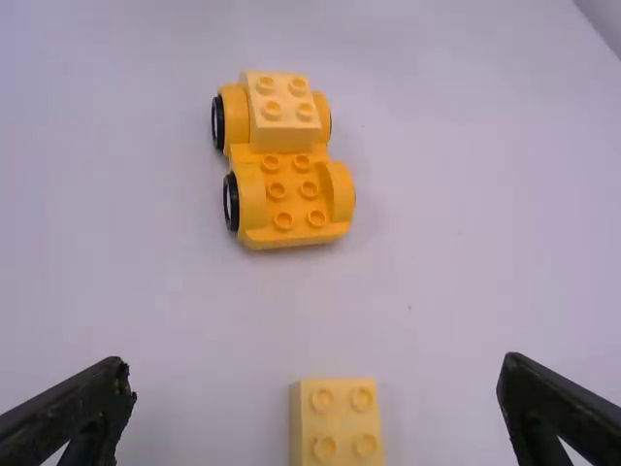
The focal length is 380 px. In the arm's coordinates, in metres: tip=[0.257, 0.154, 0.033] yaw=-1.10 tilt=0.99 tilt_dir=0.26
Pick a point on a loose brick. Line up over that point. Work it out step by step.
Loose brick: at (337, 423)
Going straight down, the gripper lands at: (263, 405)
Offset right in the picture ≈ 0.025 m
Offset up in the picture ≈ -0.008 m
Picture right, in the arm's axes = (cos(yaw), sin(yaw)) = (cos(-1.10), sin(-1.10)) = (0.454, -0.891)
Picture up, in the arm's axes = (-sin(yaw), cos(yaw)) = (0.891, 0.454)
Move = offset right × picture right + offset up × picture up = 0.025 × (0.454, -0.891) + (-0.008) × (0.891, 0.454) = (0.004, -0.026) m
Goal = tip + move = (0.257, 0.154) + (0.004, -0.026) = (0.261, 0.128) m
Length of the move = √(0.004² + (-0.026)²) = 0.026 m
Lined up before the move (within 0.02 m)? 0.026 ≥ 0.02, so no
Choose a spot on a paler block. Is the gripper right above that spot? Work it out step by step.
Paler block: at (286, 131)
Going straight down, the gripper lands at: (263, 405)
Offset right in the picture ≈ -0.002 m
Offset up in the picture ≈ 0.113 m
Picture right, in the arm's axes = (cos(yaw), sin(yaw)) = (cos(-1.10), sin(-1.10)) = (0.454, -0.891)
Picture up, in the arm's axes = (-sin(yaw), cos(yaw)) = (0.891, 0.454)
Move = offset right × picture right + offset up × picture up = -0.002 × (0.454, -0.891) + 0.113 × (0.891, 0.454) = (0.100, 0.053) m
Goal = tip + move = (0.257, 0.154) + (0.100, 0.053) = (0.357, 0.207) m
Length of the move = √(0.100² + 0.053²) = 0.113 m
Lined up (within 0.02 m)? 0.113 ≥ 0.02, so no
